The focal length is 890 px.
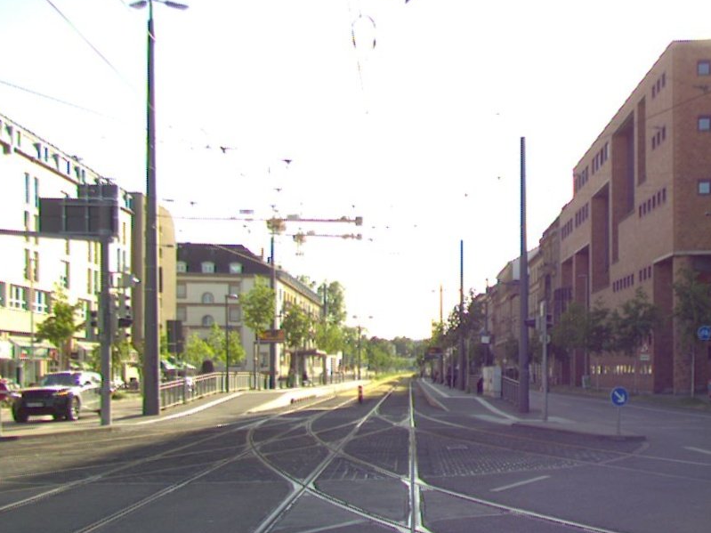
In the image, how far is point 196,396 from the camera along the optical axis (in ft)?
128

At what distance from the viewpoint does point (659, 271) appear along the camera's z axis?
185 ft

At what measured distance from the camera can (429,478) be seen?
10.7m

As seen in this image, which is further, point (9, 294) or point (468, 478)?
point (9, 294)

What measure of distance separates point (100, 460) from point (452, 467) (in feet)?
17.6

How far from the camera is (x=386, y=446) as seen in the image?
15.3 meters

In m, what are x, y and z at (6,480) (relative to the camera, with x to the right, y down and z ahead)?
(-4.02, 2.47, 11.07)

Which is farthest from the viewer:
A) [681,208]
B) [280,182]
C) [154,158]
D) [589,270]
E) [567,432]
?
[589,270]

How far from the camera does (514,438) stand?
17032mm

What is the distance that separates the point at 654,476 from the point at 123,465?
7062 mm

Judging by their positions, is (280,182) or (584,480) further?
(280,182)

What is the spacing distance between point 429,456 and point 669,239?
143 ft

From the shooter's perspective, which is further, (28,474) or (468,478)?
(28,474)

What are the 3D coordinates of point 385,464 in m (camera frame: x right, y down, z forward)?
(0.44, 2.66, 12.26)

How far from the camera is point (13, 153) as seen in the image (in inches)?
2751

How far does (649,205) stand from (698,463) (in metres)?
49.1

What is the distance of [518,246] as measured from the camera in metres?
31.8

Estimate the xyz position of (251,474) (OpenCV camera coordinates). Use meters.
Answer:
(-1.25, 2.49, 11.12)

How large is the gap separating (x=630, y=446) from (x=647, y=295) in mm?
38436

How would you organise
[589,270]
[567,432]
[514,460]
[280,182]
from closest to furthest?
[514,460] < [567,432] < [280,182] < [589,270]

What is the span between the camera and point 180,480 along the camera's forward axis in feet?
35.6

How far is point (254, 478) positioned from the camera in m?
10.9

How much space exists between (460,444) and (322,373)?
65376 millimetres
